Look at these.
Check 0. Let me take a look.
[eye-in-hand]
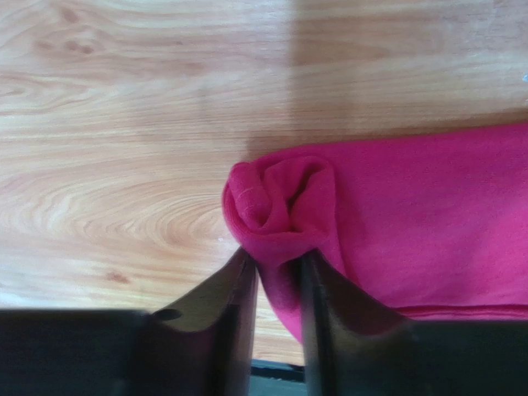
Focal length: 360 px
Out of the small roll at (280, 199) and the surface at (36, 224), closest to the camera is the small roll at (280, 199).
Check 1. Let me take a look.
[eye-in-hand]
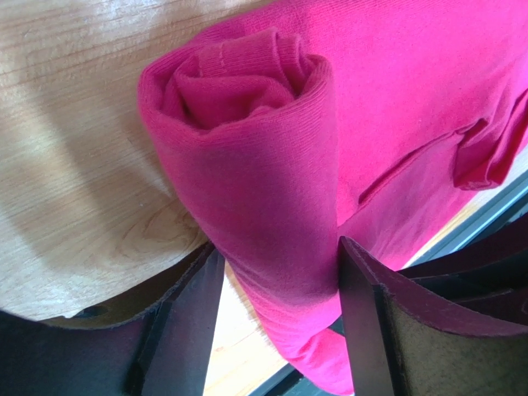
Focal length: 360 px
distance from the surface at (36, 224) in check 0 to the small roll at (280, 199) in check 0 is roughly 17 centimeters
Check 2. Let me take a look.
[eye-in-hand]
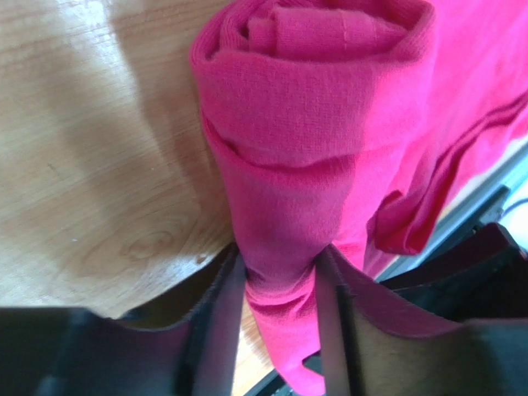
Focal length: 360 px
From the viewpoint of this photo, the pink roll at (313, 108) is 9 centimeters away.
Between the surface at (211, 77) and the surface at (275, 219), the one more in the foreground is the surface at (211, 77).
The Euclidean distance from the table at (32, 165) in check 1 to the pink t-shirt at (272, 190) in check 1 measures 6 centimeters.
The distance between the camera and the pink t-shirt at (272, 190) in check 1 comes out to 10 centimeters.
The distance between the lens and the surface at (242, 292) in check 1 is 18 centimeters.
